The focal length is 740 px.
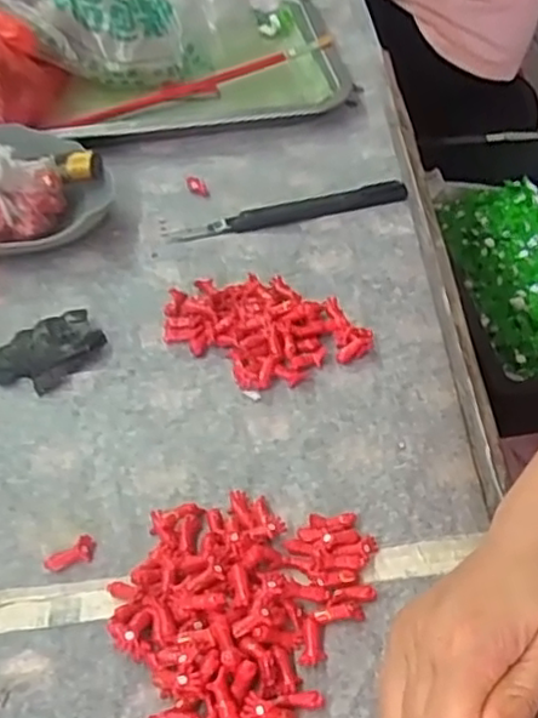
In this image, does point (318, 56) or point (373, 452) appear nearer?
point (373, 452)

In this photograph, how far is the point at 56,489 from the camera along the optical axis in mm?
387

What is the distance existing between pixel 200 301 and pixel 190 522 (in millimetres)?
149

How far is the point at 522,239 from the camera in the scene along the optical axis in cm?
88.5

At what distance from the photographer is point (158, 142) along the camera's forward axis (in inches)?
23.75

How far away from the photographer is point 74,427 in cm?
41.6

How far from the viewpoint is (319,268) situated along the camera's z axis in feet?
1.62

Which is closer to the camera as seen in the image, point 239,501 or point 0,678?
point 0,678

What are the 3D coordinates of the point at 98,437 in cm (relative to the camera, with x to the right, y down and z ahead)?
(-8.6, 4.4, 40.9)

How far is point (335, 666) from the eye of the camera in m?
0.30

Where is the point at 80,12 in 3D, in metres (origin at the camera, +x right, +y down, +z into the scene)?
(-0.124, -0.234, 0.612)

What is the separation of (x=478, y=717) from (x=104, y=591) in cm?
18.4

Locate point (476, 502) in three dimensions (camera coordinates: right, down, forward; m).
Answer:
(0.103, 0.071, 0.353)

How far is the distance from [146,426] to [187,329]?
0.07m

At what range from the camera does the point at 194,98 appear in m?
0.64

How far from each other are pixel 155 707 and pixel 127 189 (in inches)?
14.66

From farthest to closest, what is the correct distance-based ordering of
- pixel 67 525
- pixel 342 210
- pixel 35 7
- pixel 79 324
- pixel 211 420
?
pixel 35 7 > pixel 342 210 > pixel 79 324 > pixel 211 420 > pixel 67 525

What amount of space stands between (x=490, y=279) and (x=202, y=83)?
1.205 ft

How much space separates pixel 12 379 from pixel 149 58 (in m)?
0.31

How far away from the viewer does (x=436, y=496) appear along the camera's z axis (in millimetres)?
358

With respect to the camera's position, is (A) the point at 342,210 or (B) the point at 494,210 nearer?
(A) the point at 342,210

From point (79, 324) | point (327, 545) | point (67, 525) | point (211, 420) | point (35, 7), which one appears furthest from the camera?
point (35, 7)

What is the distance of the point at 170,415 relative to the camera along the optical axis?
1.360ft
